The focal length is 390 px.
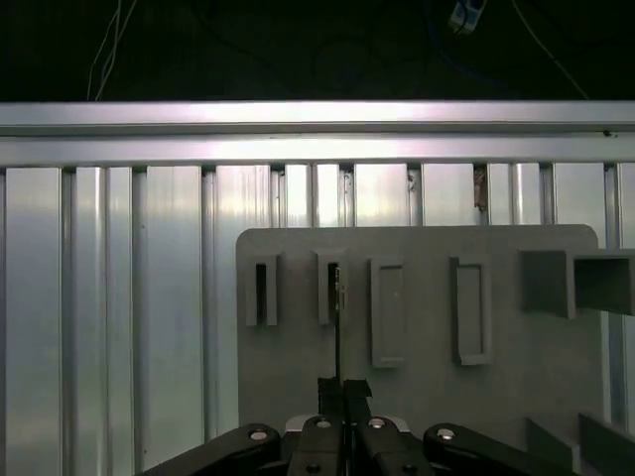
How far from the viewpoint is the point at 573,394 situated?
0.726 ft

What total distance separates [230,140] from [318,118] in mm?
53

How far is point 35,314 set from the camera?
0.220 m

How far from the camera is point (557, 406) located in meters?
0.221

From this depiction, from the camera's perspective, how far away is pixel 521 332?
22.1 cm

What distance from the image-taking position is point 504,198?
0.232 metres

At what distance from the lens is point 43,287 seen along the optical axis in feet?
0.724

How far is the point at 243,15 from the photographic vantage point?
1.060 m

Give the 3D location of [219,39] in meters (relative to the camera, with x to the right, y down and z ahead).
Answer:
(-0.260, -0.556, 1.058)

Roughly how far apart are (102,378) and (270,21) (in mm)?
1082

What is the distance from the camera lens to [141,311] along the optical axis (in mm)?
225

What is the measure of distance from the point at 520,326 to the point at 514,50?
1.128 meters

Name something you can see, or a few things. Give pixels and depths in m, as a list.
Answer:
- ribbed worktop (120,297): 0.223 m

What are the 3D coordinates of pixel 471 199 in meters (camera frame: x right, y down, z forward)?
(0.092, -0.026, 0.231)

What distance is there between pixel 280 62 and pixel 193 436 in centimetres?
103.0
